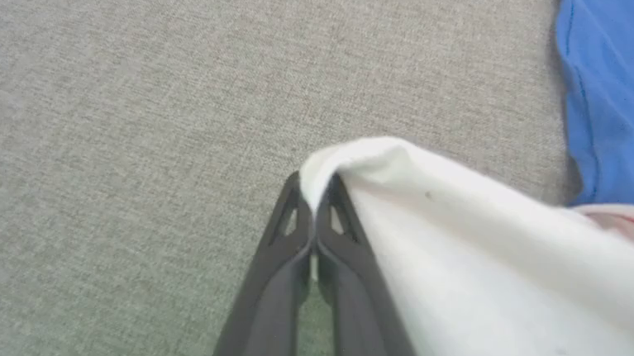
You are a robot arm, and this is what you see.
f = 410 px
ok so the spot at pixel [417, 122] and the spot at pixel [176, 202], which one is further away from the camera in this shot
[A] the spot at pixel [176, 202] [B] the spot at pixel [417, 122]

B

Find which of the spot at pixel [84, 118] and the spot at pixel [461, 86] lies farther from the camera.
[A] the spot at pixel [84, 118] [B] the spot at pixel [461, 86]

B

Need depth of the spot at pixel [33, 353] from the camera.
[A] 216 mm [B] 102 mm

B

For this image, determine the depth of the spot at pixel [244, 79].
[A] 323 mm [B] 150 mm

B

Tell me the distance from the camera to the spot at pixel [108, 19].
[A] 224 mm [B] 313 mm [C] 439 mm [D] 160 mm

D

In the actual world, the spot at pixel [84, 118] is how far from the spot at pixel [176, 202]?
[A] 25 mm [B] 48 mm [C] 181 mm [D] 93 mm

B

